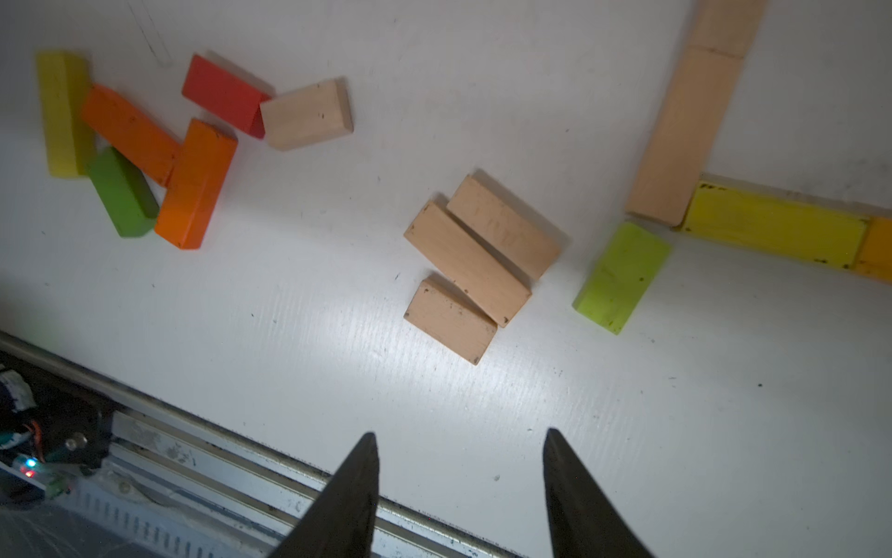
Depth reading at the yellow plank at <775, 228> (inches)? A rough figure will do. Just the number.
7
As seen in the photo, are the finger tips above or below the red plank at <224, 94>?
below
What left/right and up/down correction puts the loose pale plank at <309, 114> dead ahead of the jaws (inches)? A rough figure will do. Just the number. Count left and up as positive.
(4, 3)
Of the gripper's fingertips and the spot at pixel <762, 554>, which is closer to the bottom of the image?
the spot at pixel <762, 554>
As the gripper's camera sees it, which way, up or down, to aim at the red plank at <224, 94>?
up
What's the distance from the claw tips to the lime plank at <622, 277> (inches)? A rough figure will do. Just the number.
6
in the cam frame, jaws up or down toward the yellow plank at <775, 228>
up
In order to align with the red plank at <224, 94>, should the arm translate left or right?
left
